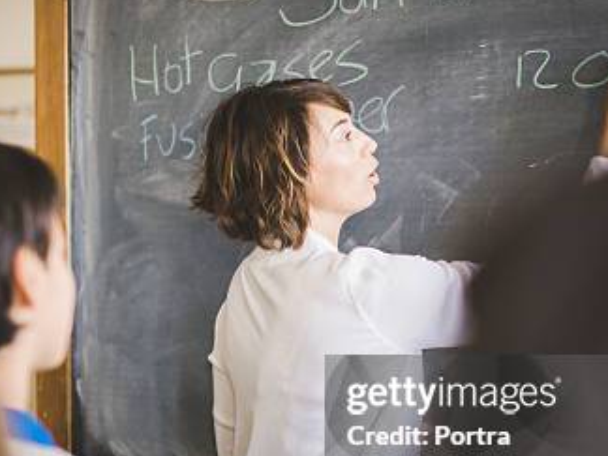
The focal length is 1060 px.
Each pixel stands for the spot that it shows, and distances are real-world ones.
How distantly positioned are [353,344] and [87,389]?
899 mm

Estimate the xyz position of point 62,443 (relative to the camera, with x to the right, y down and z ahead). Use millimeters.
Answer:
(-552, 494, 2377)

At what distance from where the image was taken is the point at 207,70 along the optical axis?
2232 mm

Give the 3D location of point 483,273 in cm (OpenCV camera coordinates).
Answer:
(10, 3, 59)

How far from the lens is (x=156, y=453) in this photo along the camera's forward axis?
2282mm

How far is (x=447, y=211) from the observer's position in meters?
2.03

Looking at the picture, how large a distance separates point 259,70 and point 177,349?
617 millimetres

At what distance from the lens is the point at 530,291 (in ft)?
1.90

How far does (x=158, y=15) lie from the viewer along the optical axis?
7.47 feet

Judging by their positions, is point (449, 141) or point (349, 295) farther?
point (449, 141)

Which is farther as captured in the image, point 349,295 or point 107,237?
point 107,237

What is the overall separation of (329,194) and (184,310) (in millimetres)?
561

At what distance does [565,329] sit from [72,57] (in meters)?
1.95

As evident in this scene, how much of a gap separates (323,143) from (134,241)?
626mm

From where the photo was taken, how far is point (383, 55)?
81.9 inches

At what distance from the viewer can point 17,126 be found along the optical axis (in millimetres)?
2610

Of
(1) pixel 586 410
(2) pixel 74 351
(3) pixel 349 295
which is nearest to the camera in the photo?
(1) pixel 586 410

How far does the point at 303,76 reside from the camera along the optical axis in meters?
2.15

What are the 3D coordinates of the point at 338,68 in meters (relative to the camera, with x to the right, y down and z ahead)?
(0.07, -0.31, 2.12)

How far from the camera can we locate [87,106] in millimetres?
2350

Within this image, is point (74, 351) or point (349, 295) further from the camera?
point (74, 351)

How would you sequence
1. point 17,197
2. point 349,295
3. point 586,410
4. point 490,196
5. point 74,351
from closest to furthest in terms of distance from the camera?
1. point 586,410
2. point 17,197
3. point 349,295
4. point 490,196
5. point 74,351

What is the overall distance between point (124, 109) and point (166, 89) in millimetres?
111
